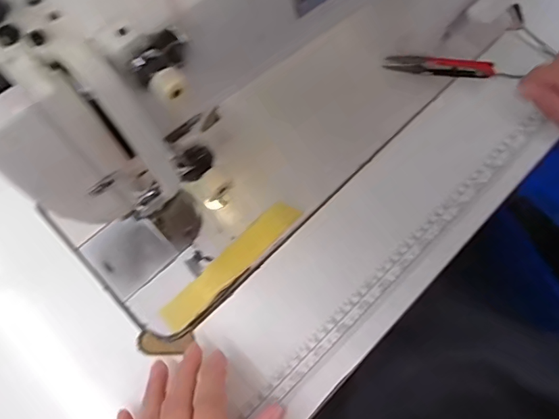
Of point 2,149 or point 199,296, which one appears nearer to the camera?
point 2,149

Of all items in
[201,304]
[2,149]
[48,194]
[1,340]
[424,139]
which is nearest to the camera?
[2,149]

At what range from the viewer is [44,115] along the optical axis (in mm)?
203

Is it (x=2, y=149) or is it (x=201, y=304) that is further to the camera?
(x=201, y=304)

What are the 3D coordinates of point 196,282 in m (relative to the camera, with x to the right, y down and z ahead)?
(-0.068, 0.060, 0.383)

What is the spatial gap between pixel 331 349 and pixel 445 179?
0.18m

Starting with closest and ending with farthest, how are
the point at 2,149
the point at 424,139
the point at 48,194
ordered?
the point at 2,149
the point at 48,194
the point at 424,139

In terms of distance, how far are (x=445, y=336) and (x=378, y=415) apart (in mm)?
109

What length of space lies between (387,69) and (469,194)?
5.83 inches

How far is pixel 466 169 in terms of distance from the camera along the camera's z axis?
1.346ft

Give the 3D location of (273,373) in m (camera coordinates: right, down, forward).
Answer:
(-0.004, 0.126, 0.355)

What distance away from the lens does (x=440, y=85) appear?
440 millimetres

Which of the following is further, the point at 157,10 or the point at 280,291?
the point at 280,291

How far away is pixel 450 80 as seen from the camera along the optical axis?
0.44 meters

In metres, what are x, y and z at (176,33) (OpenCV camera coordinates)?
(-0.045, -0.077, 0.205)

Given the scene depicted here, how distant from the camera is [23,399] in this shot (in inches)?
18.79

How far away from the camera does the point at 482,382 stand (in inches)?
18.69

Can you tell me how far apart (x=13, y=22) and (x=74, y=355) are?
0.41 m

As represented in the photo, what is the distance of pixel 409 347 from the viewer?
0.49 metres

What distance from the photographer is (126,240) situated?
1.318 feet

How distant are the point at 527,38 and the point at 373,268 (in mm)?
284

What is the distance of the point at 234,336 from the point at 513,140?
306 mm

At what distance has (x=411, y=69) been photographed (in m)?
0.45
